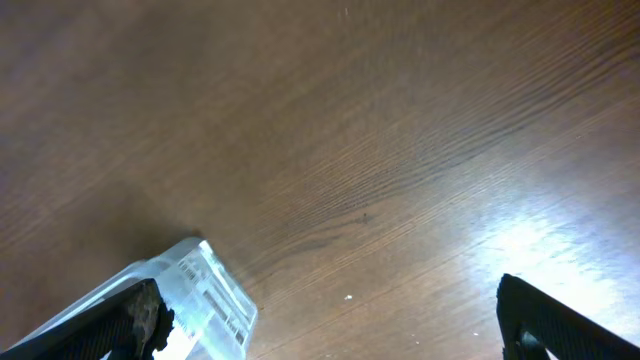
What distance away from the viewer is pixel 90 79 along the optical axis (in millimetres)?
311

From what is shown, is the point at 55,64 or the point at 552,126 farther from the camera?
the point at 55,64

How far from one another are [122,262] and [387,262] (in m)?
0.277

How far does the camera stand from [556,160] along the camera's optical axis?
29.1cm

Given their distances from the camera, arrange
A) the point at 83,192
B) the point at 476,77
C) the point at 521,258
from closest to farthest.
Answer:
the point at 476,77 < the point at 521,258 < the point at 83,192

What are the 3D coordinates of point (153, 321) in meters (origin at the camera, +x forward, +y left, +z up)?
(0.083, 0.042, -0.037)

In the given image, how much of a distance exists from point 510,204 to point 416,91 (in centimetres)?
13.7

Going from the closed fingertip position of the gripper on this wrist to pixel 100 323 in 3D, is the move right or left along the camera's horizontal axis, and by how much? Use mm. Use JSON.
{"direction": "left", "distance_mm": 45}

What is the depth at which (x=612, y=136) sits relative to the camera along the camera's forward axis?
11.16 inches

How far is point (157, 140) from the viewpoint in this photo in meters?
0.316

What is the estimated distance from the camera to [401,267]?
0.320 m

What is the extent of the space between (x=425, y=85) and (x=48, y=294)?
45.3cm

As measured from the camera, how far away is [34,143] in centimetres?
32.7

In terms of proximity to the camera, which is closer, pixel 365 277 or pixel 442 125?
pixel 442 125

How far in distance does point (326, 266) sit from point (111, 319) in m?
0.268

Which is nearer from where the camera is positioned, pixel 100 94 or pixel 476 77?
pixel 476 77

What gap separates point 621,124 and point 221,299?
0.383 m

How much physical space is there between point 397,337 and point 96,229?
1.095 ft

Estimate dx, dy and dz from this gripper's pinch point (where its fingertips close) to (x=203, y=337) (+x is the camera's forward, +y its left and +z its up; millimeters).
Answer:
(150, 86, -86)

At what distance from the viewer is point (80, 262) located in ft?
1.137

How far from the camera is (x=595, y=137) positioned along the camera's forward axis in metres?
0.285

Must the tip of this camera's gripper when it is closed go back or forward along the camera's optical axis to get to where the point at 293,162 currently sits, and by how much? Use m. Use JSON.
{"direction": "forward", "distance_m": 0.215}

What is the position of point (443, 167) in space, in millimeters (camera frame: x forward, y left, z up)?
(300, -117, 10)

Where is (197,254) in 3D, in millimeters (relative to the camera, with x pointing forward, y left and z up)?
(296, 109, -69)

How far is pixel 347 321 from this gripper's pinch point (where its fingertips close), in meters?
0.266

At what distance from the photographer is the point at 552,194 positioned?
29.6cm

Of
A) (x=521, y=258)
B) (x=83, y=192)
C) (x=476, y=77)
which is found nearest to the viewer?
(x=476, y=77)
